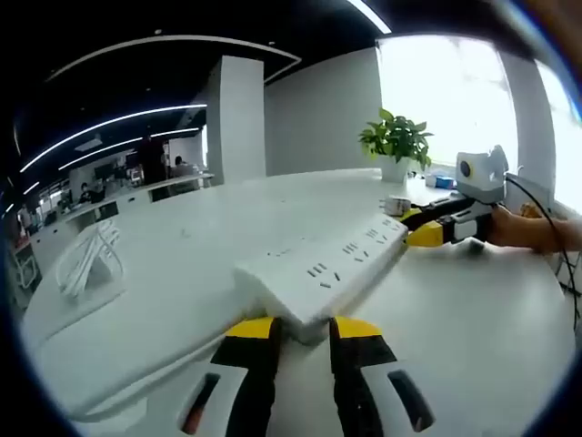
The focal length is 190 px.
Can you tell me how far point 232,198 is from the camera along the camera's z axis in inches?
21.58

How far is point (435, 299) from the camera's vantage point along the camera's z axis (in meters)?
0.136

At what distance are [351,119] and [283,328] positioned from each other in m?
2.738

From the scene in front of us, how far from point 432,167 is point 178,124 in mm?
5834

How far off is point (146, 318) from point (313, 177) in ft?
3.041

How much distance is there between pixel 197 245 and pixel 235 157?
254.3cm

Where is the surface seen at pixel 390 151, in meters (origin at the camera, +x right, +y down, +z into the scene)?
(0.392, -0.336, 0.721)

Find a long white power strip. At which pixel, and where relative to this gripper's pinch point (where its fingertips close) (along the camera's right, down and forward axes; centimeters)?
(327, 264), offset (2.4, -2.3, 2.2)

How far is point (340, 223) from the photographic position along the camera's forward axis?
12.68 inches

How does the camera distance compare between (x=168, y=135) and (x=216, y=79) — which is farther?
(x=168, y=135)

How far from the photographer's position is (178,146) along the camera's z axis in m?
4.323

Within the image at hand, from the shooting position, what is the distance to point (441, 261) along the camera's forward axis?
190 millimetres

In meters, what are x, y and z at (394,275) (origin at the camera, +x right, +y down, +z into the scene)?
(0.096, 0.047, 0.177)

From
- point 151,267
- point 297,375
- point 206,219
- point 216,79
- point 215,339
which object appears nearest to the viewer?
point 297,375

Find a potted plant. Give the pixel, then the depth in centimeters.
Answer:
[397, 141], 71.0 centimeters

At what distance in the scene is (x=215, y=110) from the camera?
2149mm

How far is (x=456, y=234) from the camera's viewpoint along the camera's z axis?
0.178m

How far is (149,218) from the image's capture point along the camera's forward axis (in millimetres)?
415

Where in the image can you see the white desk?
(455,319)

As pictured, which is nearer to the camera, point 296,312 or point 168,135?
point 296,312
